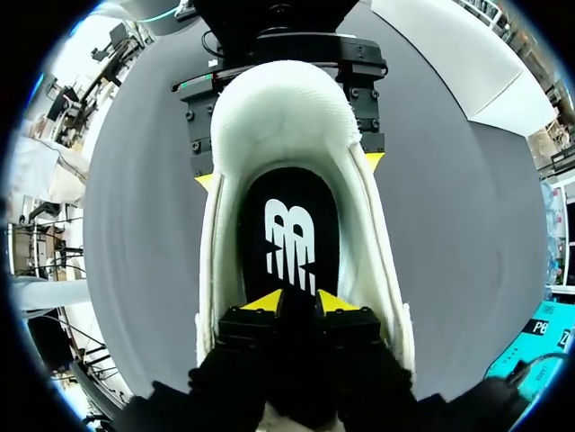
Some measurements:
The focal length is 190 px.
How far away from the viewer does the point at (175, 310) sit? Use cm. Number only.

14.6

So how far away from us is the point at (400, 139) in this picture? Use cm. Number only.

15.7

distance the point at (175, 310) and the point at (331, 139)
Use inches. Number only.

7.9

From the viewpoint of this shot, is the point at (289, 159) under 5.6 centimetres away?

No.

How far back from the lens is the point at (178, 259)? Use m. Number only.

0.152

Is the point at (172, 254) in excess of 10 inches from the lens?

No.

